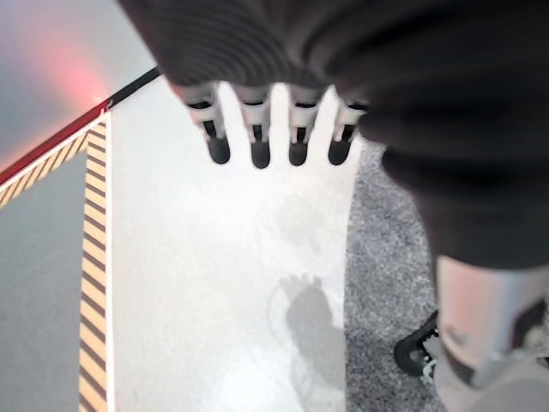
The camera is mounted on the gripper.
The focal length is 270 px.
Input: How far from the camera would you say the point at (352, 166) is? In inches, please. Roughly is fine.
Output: About 26 inches from the camera.
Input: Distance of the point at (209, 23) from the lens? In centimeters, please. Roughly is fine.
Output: About 7 centimeters from the camera.
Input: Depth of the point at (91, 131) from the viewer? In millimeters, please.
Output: 1085 millimeters.
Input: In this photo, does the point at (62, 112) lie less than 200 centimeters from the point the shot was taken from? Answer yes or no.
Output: Yes.
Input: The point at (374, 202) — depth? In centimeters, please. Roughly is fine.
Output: The point at (374, 202) sits about 62 centimeters away.
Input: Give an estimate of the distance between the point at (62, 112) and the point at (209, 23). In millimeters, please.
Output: They're about 1374 millimeters apart.
